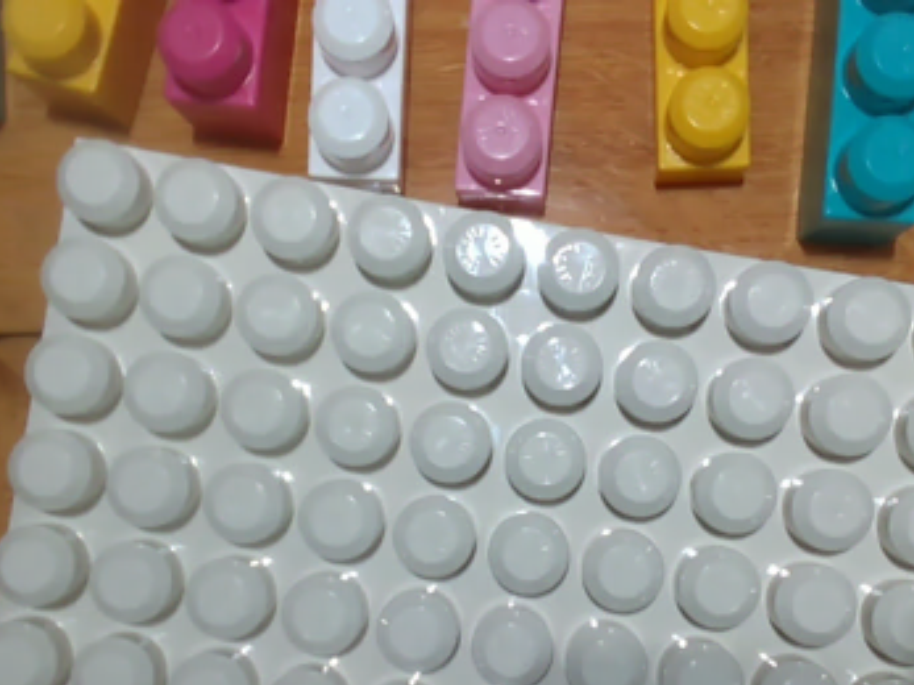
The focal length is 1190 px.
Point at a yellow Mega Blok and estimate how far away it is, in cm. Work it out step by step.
Position in the image: (80, 40)
Edge pixels: (9, 63), (148, 63)
Apparent span = 148 − 9 = 139 px
True span ≈ 4.6 cm
Distance = focal length × true span ÷ apparent span = 1190 × 4.6 ÷ 139 = 39.4 cm
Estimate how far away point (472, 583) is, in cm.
40.0
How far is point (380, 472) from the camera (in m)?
0.401
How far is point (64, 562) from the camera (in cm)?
38.8
